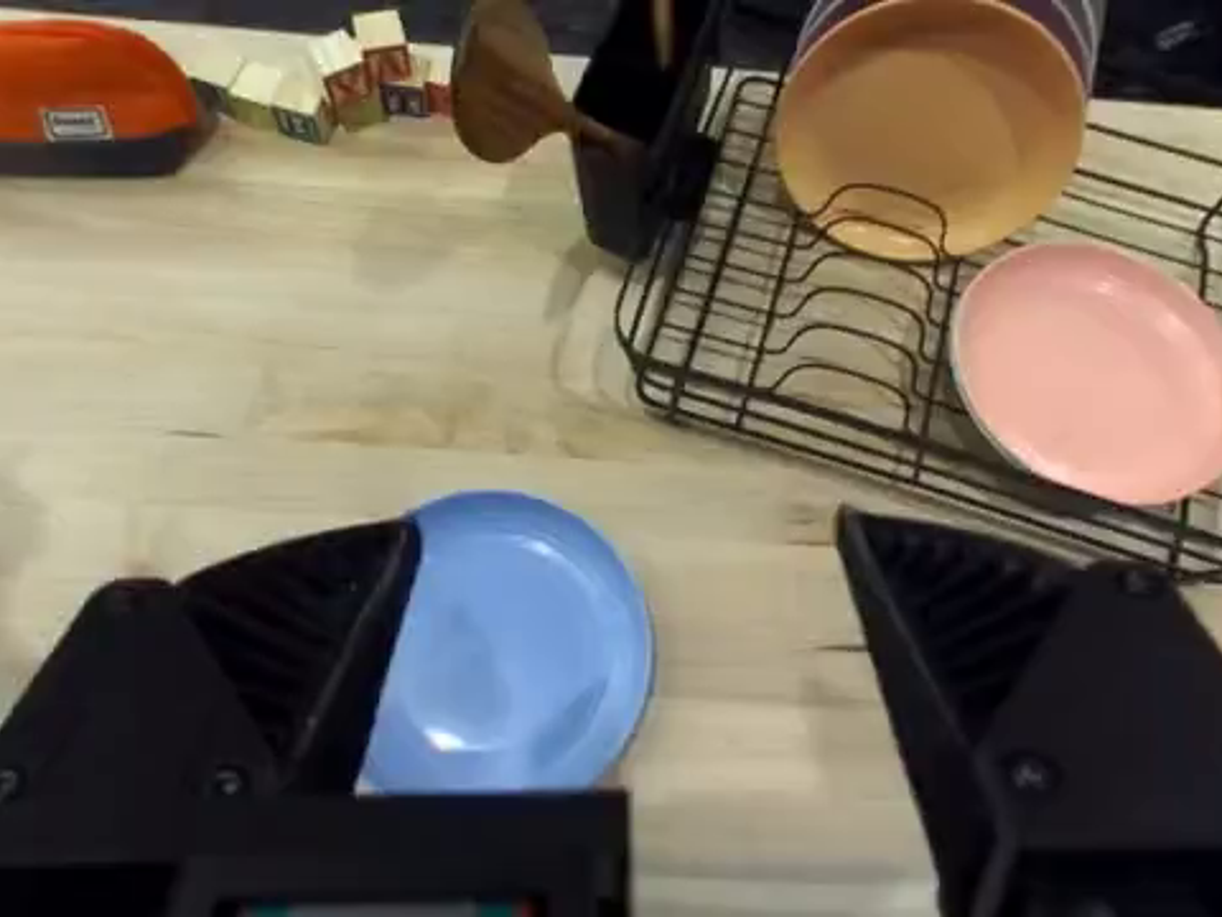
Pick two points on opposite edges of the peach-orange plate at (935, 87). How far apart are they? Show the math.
True span ≈ 17.5 cm
Edge pixels: (777, 131), (1083, 131)
Apparent span = 1083 - 777 = 306 px
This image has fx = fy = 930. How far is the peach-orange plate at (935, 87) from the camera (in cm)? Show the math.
Depth = focal length * true span / apparent span = 930 * 17.5 / 306 = 53.2 cm
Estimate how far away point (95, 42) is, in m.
0.548
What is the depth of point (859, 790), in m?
0.499
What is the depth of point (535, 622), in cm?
51.9
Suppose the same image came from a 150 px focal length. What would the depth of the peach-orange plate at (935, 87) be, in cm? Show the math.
Depth = focal length * true span / apparent span = 150 * 17.5 / 306 = 8.6 cm
